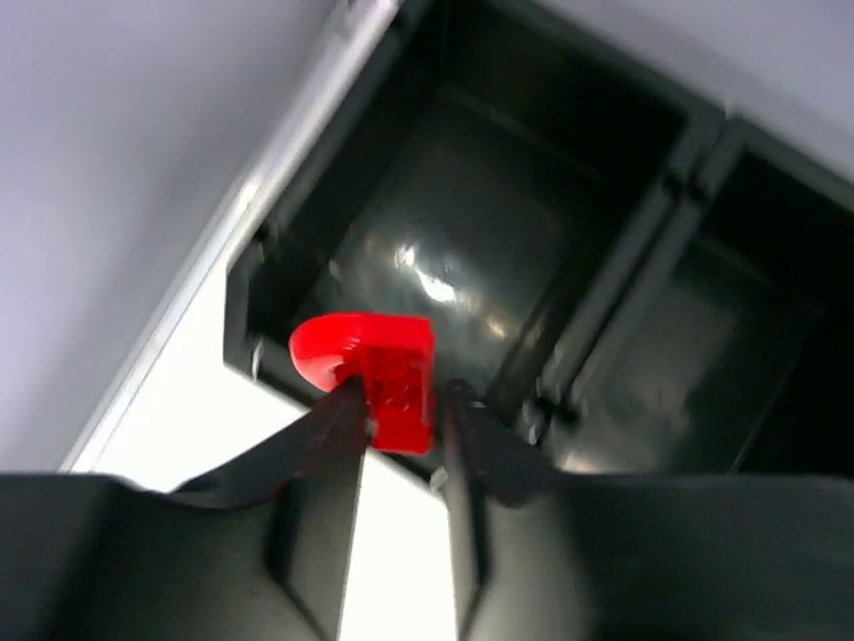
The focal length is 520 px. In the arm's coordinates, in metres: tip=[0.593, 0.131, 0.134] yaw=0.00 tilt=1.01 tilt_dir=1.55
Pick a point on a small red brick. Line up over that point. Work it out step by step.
Small red brick: pixel (367, 358)
Going straight down, the gripper lands at: (402, 388)
Error right in the image ~ -0.009 m
Error up in the image ~ 0.007 m
Image right, in the arm's axes = (cos(yaw), sin(yaw)) = (cos(0.00), sin(0.00)) = (1.000, 0.000)
Image up, in the arm's axes = (-sin(yaw), cos(yaw)) = (0.000, 1.000)
Move = error right * image right + error up * image up = -0.009 * (1.000, 0.000) + 0.007 * (0.000, 1.000) = (-0.009, 0.007) m
Goal = tip + move = (0.593, 0.131) + (-0.009, 0.007) = (0.584, 0.138) m
Length of the move = sqrt((-0.009)**2 + 0.007**2) = 0.011 m
Already lined up (within 0.02 m)? 0.011 < 0.02, so yes
